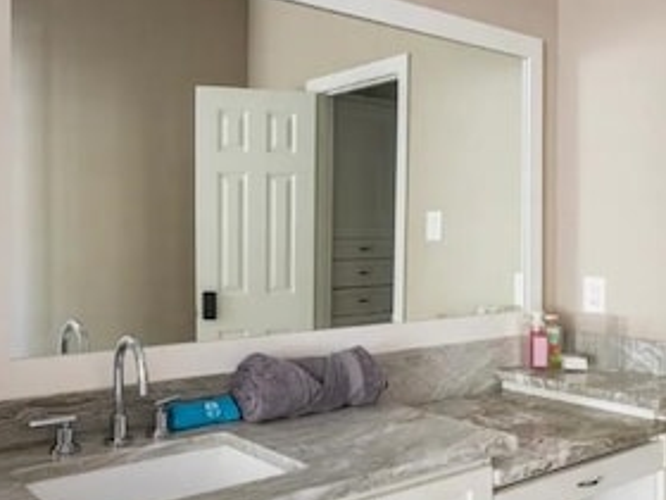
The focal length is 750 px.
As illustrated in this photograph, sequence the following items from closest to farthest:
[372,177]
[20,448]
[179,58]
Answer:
[20,448] → [179,58] → [372,177]

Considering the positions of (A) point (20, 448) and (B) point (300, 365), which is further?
(B) point (300, 365)

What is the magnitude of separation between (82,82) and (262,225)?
0.59 metres

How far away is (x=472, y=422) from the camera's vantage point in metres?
2.02

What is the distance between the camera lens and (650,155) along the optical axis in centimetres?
244

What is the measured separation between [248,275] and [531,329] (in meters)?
1.09

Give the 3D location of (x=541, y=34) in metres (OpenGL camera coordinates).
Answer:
(0.74, 0.77, -2.64)

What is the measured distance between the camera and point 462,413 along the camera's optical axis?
2161 millimetres

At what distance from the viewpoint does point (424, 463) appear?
4.96ft

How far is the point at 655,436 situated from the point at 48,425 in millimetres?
1556

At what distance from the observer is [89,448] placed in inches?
61.4

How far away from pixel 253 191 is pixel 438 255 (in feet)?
2.34

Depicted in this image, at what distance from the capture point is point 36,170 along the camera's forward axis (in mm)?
1617

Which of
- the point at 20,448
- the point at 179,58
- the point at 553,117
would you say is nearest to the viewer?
the point at 20,448

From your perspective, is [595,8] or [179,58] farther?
[595,8]

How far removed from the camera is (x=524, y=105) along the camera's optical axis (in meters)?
2.64

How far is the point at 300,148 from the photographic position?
6.93ft

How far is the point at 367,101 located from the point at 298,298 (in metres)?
0.64

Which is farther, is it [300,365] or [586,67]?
[586,67]

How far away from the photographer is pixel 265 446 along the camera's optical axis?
5.23 feet

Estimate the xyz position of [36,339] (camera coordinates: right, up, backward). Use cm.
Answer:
(-64, -19, -161)

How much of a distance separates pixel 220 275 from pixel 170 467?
51 cm

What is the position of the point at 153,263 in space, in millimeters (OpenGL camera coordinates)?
(-433, -31, -1803)
